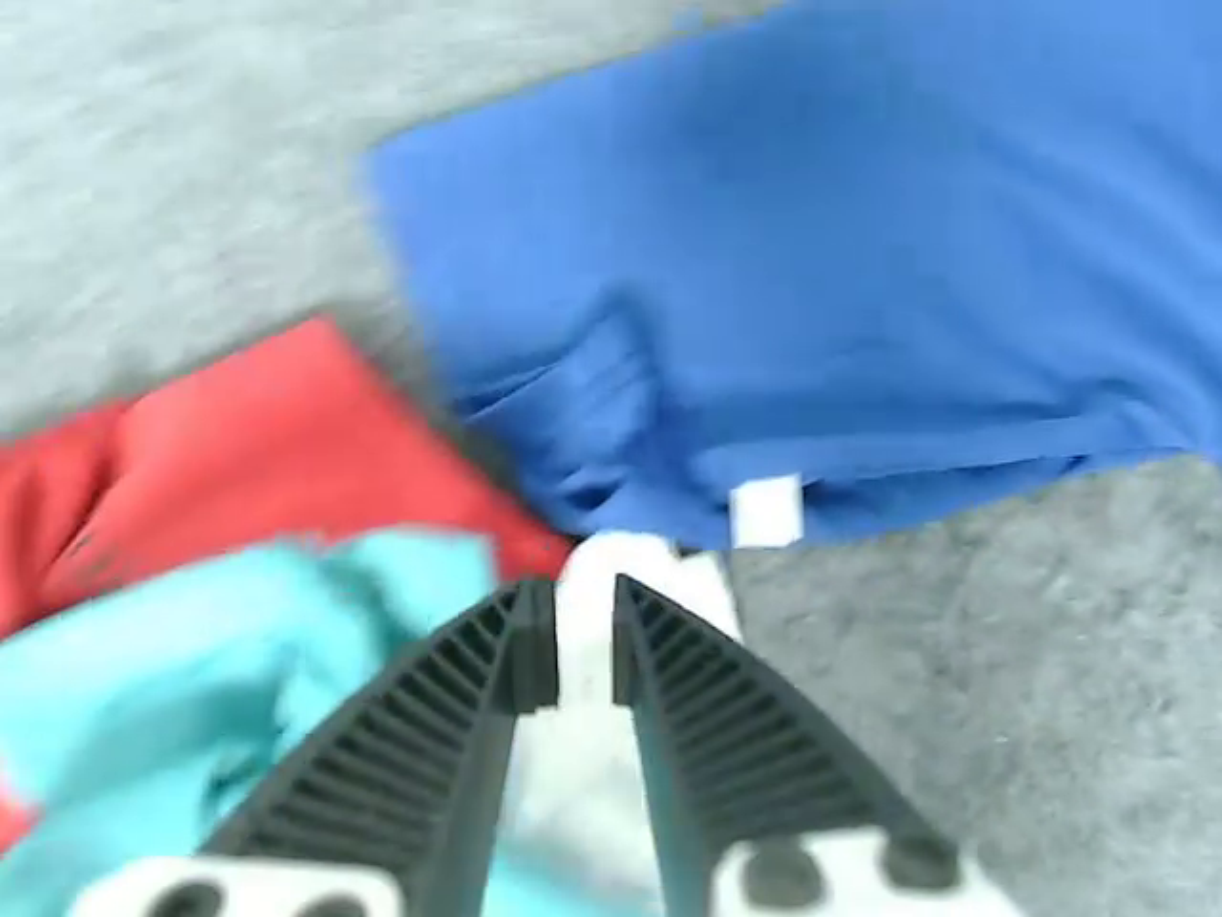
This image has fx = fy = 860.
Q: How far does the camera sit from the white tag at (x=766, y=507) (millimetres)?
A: 223 millimetres.
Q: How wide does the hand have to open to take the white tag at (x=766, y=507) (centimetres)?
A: 2.0 centimetres.
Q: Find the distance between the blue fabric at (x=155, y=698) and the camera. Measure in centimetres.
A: 19.8 centimetres.
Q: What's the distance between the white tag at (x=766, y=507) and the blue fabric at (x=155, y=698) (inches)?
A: 6.0 inches.
